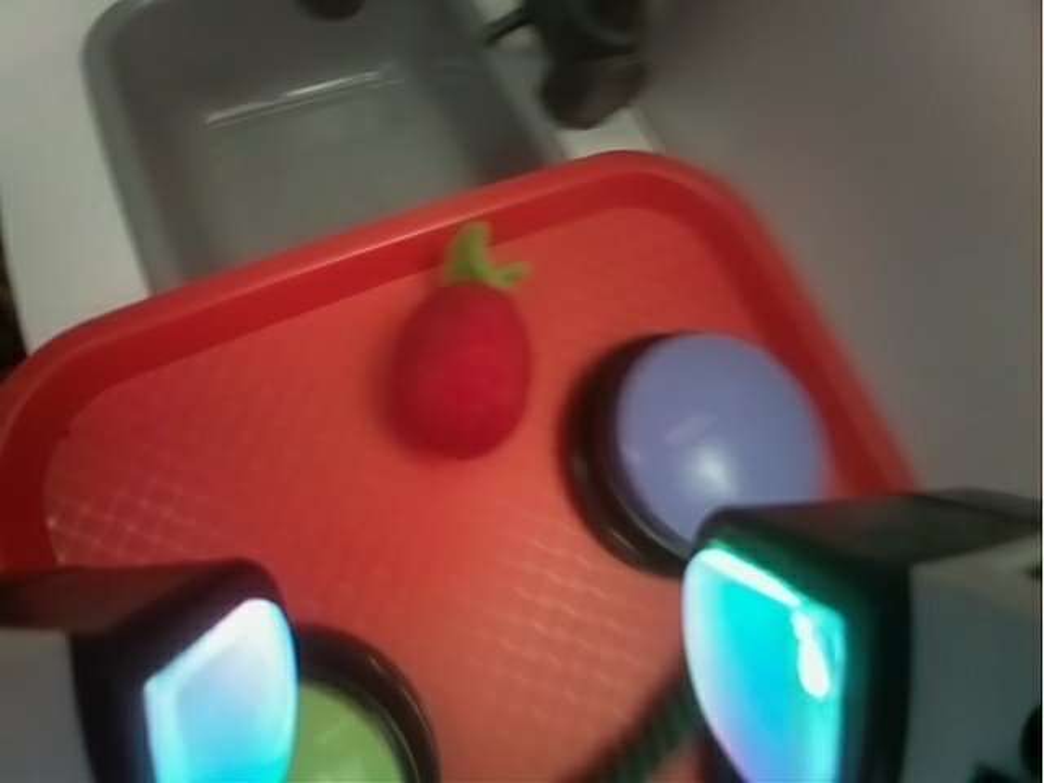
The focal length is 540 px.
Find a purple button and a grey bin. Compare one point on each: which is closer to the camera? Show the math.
Purple button: at (716, 437), depth ≈ 16.0 cm
Grey bin: at (310, 124), depth ≈ 26.4 cm
Depths: 16.0 < 26.4
Closer: purple button
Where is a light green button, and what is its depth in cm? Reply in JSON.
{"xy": [353, 743], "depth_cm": 12.6}
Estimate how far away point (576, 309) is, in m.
0.201
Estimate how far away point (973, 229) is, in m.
0.153
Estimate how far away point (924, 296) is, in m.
0.172
